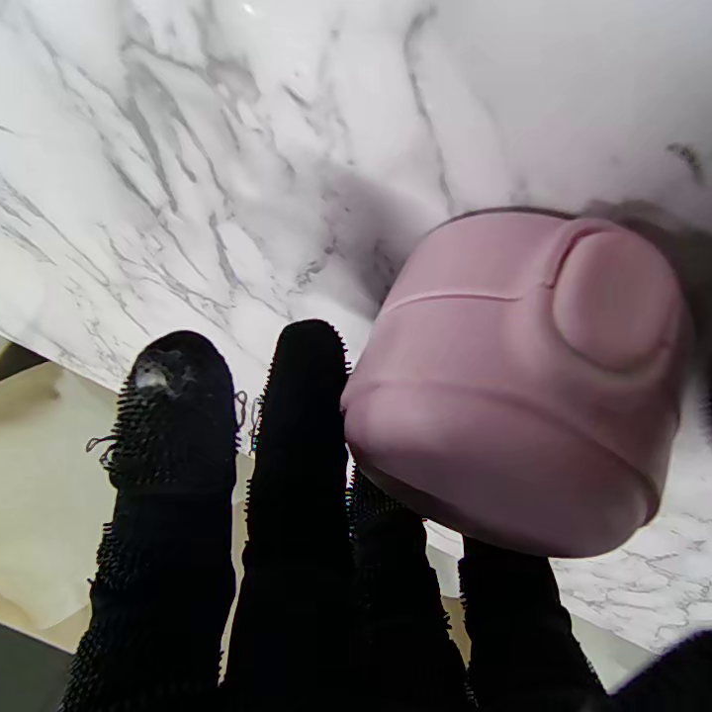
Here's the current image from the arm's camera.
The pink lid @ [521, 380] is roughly 4.9 cm across.
